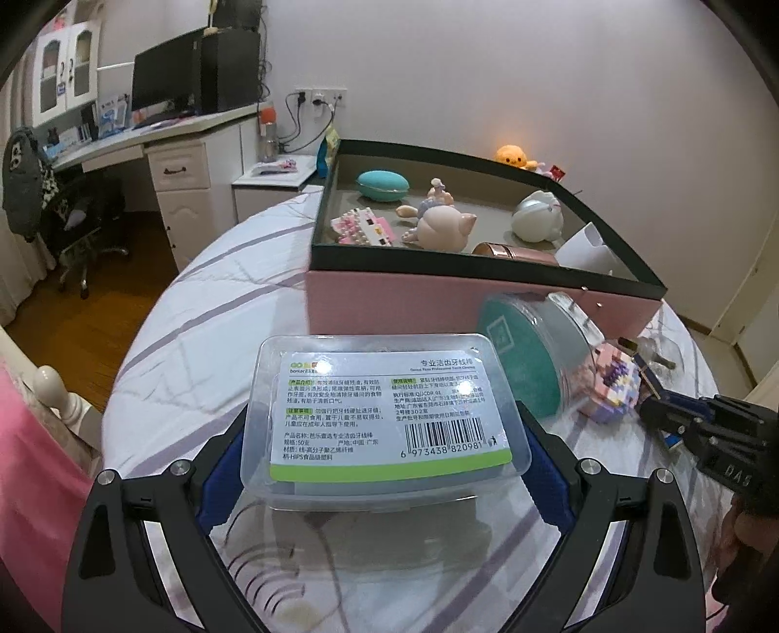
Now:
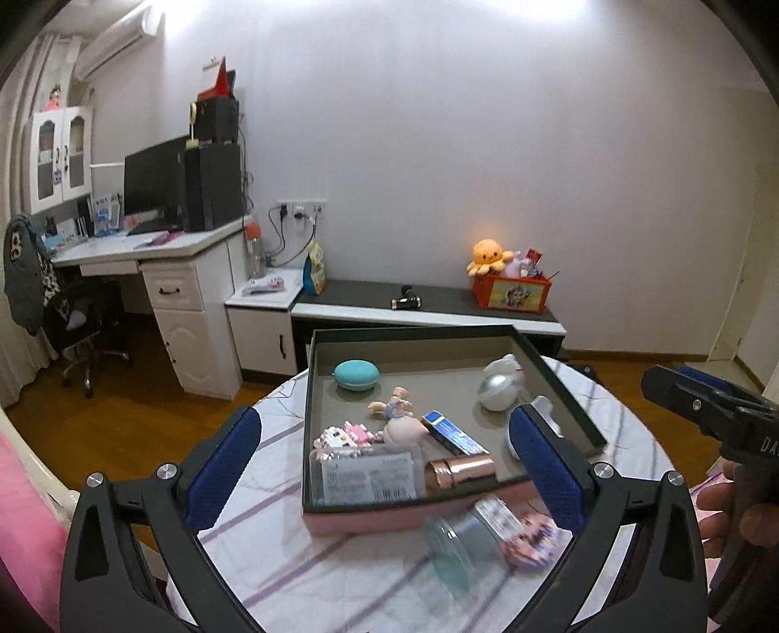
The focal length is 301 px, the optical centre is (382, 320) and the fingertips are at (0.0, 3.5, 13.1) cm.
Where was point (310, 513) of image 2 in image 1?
[319, 272]
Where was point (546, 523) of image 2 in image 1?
[618, 356]
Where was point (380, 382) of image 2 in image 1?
[407, 200]
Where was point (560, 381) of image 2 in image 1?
[604, 223]
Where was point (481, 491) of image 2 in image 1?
[547, 280]
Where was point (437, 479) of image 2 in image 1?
[491, 250]
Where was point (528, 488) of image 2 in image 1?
[594, 305]
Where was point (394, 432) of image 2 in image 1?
[432, 217]
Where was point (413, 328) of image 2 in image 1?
[445, 153]
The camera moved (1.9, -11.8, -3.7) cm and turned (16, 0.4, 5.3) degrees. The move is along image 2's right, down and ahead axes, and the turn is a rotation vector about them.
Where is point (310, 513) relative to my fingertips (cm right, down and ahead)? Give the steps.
Match in image 1: (319, 272)
Lens distortion: too large to triangulate
Depth by eye ≈ 17.3 cm
Right of the camera ≈ -5.0 cm
Down from the camera ≈ 13.4 cm
From the fingertips = (right, down, depth) − fingertips = (-5.0, 13.4, 17.3) − (0.0, 3.5, 13.1) = (-5.0, 9.9, 4.2) cm
Would closing now pinch that exact spot? no
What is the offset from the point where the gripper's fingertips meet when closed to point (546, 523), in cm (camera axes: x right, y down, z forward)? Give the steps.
Match in image 1: (618, 356)
Lens distortion: too large to triangulate
Depth by eye ≈ 18.2 cm
Right of the camera ≈ 13.9 cm
Down from the camera ≈ 17.1 cm
From the fingertips = (right, down, depth) − fingertips = (13.9, 17.1, 18.2) − (0.0, 3.5, 13.1) = (13.9, 13.6, 5.1) cm
Would closing now pinch that exact spot? no
